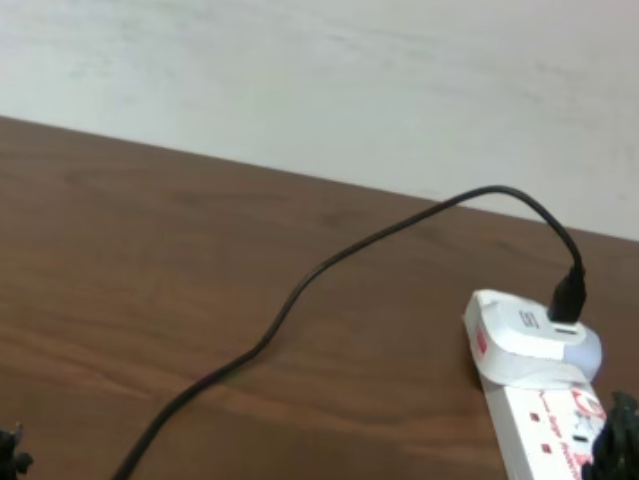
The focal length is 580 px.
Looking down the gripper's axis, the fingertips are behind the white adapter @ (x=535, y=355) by 0.21 metres.
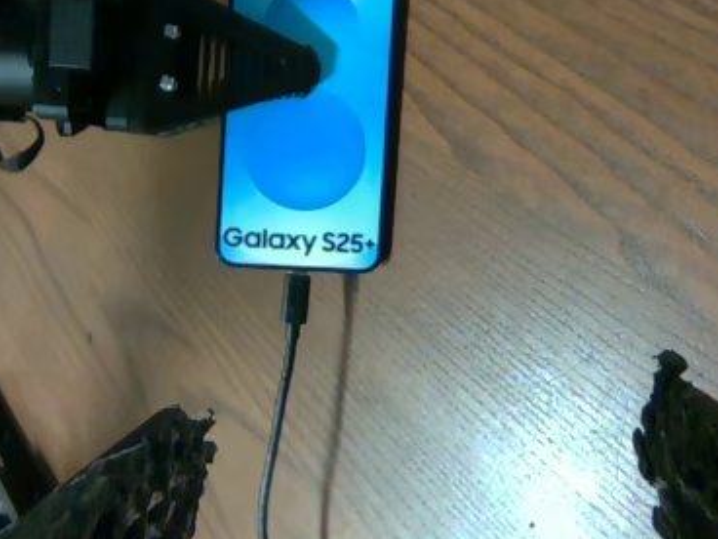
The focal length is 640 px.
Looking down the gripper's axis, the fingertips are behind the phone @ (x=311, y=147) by 0.20 metres.
